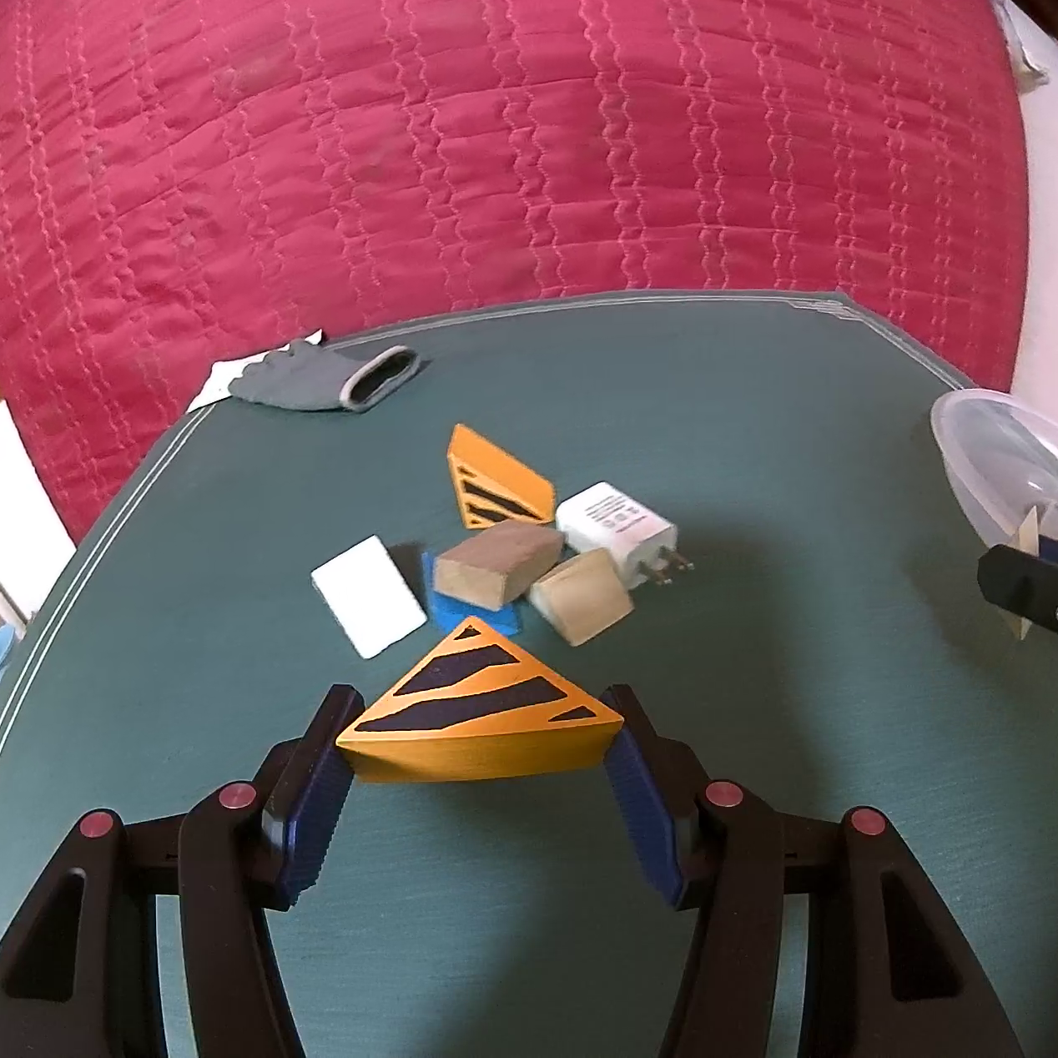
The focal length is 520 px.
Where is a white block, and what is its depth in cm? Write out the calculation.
Location: (363, 585)
Edge pixels: (341, 554), (397, 640)
Size in the image = √((397 − 341)² + (640 − 554)²) = 103 px
Real size ≈ 4.1 cm
Distance = focal length × real size / size in the image = 520 × 4.1 / 103 = 20.7 cm
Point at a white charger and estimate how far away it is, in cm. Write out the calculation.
Location: (599, 517)
Edge pixels: (570, 497), (670, 570)
Size in the image = √((670 − 570)² + (570 − 497)²) = 124 px
Real size ≈ 5.1 cm
Distance = focal length × real size / size in the image = 520 × 5.1 / 124 = 21.4 cm
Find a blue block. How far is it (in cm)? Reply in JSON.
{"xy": [441, 604], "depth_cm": 18.0}
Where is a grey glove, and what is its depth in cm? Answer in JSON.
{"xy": [298, 378], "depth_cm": 39.9}
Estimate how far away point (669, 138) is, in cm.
38.6
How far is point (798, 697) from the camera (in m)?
0.15
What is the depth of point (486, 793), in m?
0.15
